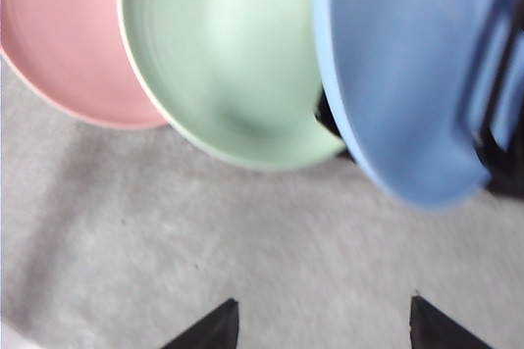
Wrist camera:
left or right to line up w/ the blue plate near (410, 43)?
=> right
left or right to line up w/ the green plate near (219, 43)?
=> left
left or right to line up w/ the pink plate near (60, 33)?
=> left
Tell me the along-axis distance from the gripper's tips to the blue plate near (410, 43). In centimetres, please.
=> 15.0 cm
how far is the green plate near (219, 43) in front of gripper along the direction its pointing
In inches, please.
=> 9.5 in
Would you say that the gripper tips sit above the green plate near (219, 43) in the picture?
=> no
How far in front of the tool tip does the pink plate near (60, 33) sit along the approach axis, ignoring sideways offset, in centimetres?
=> 33.4 cm
